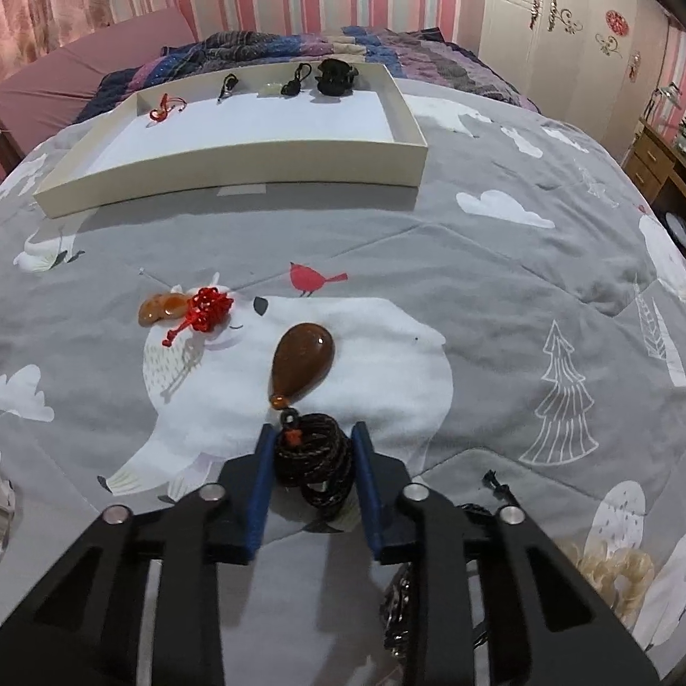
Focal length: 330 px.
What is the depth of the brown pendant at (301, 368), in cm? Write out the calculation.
Real span ≈ 2.3 cm
Endpoints: (273, 357), (323, 377)
Apparent span = √((323 - 273)² + (377 - 357)²) = 54 px
Depth = focal length × real span / apparent span = 330 × 2.3 / 54 = 14.1 cm
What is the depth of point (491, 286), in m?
0.158
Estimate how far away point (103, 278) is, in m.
0.174
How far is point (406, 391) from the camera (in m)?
0.134
